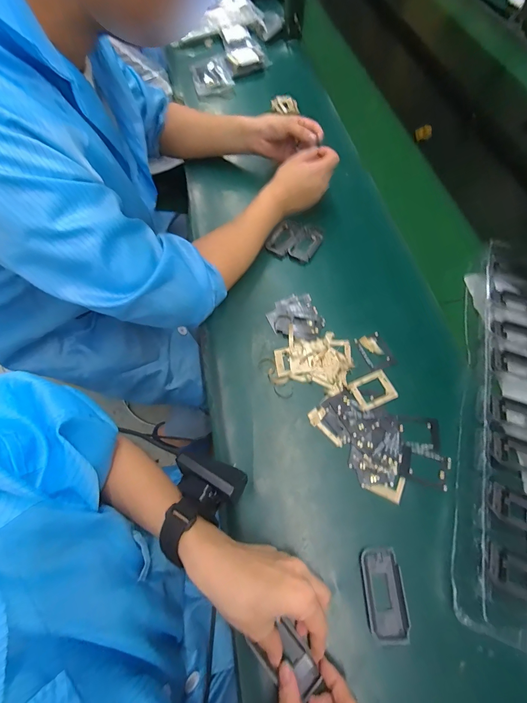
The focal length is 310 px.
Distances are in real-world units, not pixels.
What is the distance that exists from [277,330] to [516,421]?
0.320 m

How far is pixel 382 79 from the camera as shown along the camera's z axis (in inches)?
45.57

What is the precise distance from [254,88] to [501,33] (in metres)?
0.850

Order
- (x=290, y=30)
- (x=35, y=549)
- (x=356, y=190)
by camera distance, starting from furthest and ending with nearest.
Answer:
(x=290, y=30) > (x=356, y=190) > (x=35, y=549)

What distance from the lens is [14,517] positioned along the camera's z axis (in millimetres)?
201

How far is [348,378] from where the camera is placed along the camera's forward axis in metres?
0.422

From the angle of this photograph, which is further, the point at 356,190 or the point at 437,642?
the point at 356,190

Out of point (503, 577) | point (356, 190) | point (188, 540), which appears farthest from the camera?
point (356, 190)

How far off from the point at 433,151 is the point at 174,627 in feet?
4.676

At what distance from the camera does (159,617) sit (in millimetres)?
278

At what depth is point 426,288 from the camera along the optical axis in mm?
515

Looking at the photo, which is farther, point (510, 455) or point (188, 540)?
point (510, 455)

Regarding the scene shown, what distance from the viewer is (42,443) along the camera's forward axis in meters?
0.277

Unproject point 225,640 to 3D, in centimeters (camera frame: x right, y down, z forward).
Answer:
(-4.9, 37.6, 40.9)

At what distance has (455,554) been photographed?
32.5 cm

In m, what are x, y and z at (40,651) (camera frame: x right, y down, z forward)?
(-0.126, 0.170, 0.178)

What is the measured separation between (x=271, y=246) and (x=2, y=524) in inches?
18.55

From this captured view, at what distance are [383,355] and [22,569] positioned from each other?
417 mm

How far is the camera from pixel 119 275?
0.356 m

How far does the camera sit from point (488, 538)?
12.30 inches

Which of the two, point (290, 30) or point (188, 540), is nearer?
point (188, 540)

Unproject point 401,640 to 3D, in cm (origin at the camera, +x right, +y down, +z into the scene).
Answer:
(13.2, 27.5, 29.9)

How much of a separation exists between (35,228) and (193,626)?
1.558 ft
